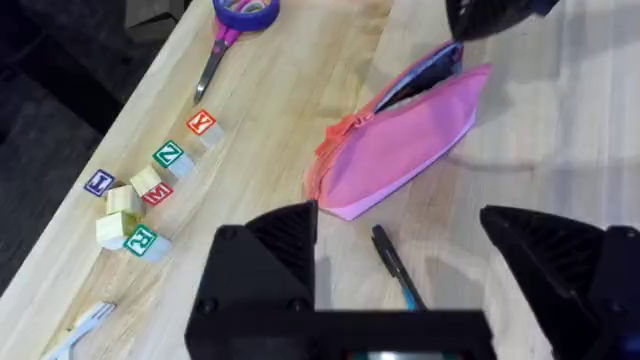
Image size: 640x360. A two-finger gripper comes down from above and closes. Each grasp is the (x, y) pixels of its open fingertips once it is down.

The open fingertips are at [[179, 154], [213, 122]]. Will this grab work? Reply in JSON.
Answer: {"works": false, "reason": "blocked"}

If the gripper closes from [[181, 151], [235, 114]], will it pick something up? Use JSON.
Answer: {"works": false, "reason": "blocked"}

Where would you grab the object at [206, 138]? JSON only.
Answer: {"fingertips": [[192, 146], [223, 120]]}

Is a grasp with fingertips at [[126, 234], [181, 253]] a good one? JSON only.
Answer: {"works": false, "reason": "blocked"}

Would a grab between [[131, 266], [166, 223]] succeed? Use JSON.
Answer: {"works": true}

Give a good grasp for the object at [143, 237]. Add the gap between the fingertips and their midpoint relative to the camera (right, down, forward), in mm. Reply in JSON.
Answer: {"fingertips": [[148, 224], [158, 268]], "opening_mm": 56, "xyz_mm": [-185, 70, 411]}

